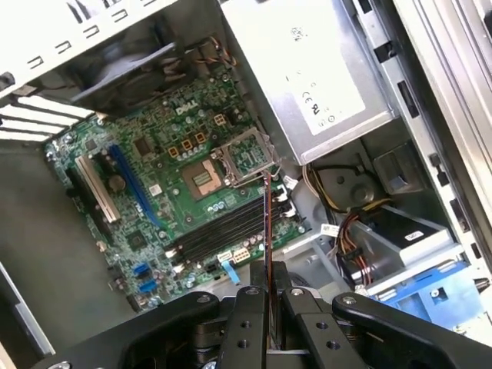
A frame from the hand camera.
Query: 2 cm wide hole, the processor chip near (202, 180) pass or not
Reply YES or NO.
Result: NO
